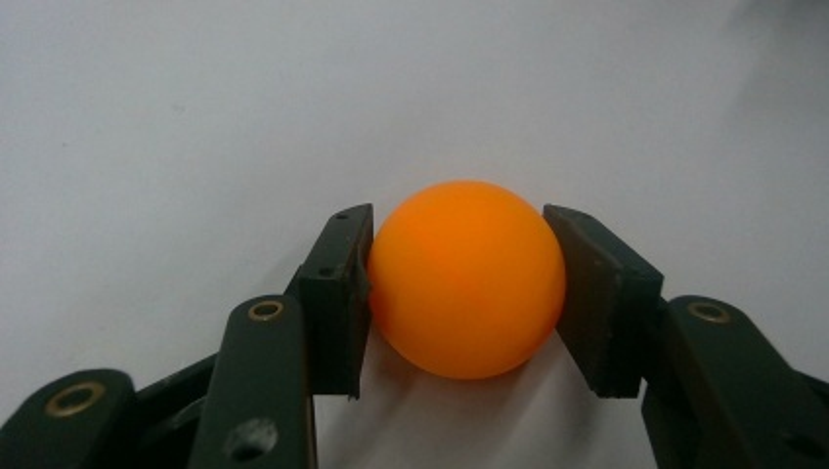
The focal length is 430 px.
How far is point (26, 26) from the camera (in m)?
0.16
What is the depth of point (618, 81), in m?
0.15
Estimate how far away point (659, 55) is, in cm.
15.7
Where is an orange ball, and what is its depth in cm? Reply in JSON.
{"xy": [464, 258], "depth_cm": 7.4}
